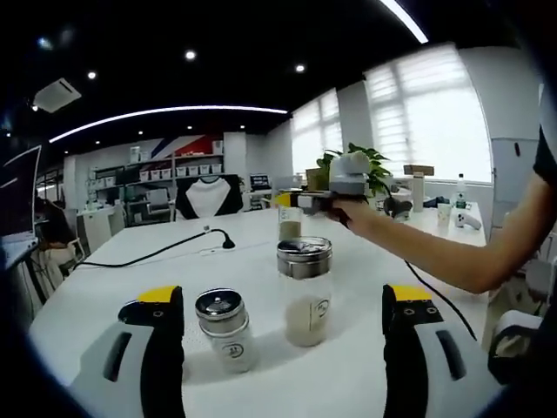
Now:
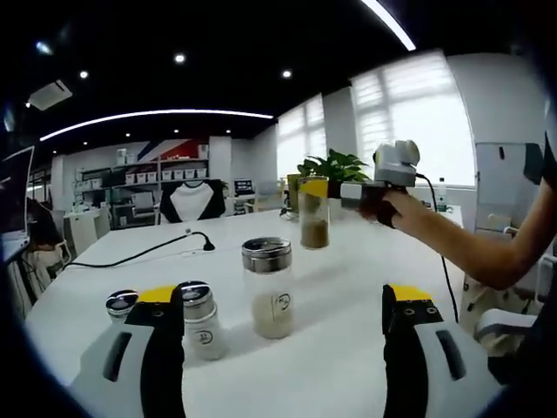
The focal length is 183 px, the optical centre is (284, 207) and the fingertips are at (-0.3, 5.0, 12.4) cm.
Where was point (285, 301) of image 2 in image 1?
[324, 308]
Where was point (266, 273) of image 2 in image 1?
[305, 279]
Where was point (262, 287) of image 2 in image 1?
[300, 294]
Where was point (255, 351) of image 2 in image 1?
[287, 362]
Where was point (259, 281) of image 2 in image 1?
[297, 287]
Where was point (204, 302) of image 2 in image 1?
[235, 314]
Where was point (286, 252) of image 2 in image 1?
[328, 255]
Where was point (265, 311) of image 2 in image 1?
[302, 319]
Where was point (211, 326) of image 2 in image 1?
[243, 339]
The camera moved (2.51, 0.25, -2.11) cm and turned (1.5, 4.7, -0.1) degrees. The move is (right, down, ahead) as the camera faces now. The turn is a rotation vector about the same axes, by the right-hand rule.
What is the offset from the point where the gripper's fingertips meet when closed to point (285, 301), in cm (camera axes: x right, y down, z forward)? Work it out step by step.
In image 1: (324, 308)
Lens distortion: too large to triangulate
Estimated depth ≈ 18.6 cm
Right of the camera ≈ 0.2 cm
Down from the camera ≈ 10.5 cm
Offset = (right, down, depth) - fingertips = (0.2, 10.5, 18.6) - (-0.3, 5.0, 12.4) = (0.5, 5.5, 6.2) cm
Between the fingers? no
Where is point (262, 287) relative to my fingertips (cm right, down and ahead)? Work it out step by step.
In image 1: (300, 294)
Lens distortion: too large to triangulate
Estimated depth ≈ 17.9 cm
Right of the camera ≈ -2.3 cm
Down from the camera ≈ 8.4 cm
Offset = (right, down, depth) - fingertips = (-2.3, 8.4, 17.9) - (-0.3, 5.0, 12.4) = (-2.0, 3.4, 5.5) cm
Between the fingers? no
